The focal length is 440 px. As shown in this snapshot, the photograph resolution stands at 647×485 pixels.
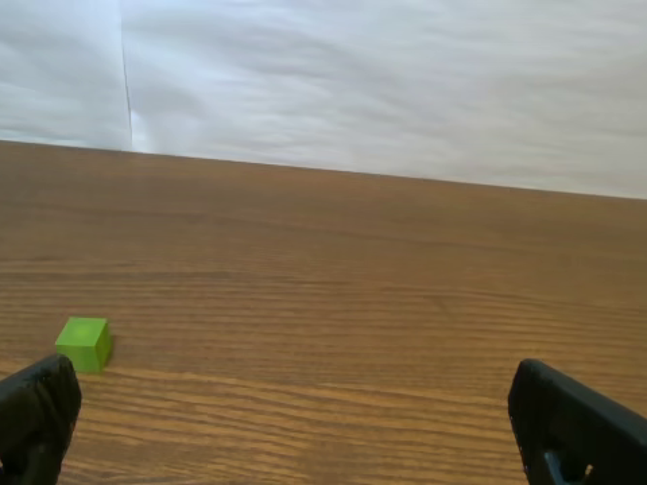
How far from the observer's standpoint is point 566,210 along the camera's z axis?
0.629 metres

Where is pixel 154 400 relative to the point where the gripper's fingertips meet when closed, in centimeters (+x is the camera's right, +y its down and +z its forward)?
(-10.4, 7.3, 18.2)

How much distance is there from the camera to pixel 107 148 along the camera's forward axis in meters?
0.614

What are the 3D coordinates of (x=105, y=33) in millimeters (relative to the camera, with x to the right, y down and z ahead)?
(-271, -261, 531)

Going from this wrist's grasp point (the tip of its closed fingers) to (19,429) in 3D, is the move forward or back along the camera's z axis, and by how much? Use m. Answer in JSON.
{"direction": "back", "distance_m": 0.025}

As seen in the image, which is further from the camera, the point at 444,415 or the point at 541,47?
the point at 541,47

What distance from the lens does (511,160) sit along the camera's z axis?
655 millimetres

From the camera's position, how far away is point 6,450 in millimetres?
71

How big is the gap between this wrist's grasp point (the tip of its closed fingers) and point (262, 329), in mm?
263

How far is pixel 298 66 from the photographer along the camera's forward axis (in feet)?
1.854

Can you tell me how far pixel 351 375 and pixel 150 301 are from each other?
178 millimetres

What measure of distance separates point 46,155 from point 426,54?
1.699 feet

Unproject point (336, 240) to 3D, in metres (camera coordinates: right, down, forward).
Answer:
(0.013, -0.002, 0.486)

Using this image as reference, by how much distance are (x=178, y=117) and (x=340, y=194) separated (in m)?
0.246

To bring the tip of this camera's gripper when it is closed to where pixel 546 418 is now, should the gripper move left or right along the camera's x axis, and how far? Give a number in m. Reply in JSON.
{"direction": "right", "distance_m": 0.050}

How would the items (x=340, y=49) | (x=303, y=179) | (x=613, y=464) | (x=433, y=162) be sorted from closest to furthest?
(x=613, y=464) → (x=340, y=49) → (x=303, y=179) → (x=433, y=162)

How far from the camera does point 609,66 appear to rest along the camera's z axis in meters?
0.587

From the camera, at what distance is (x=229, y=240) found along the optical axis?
458 millimetres

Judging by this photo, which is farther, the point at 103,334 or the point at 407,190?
the point at 407,190

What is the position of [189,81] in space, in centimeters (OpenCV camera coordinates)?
(-17.6, -21.1, 56.9)

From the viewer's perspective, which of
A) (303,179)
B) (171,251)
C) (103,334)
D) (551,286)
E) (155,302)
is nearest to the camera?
(103,334)

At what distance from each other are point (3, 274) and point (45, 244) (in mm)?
51

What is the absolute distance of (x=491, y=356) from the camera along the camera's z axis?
362 millimetres

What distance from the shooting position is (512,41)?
56.3 centimetres

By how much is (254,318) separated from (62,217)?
0.836 ft

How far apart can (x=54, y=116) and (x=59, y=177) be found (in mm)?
120

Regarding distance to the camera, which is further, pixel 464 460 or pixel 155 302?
pixel 155 302
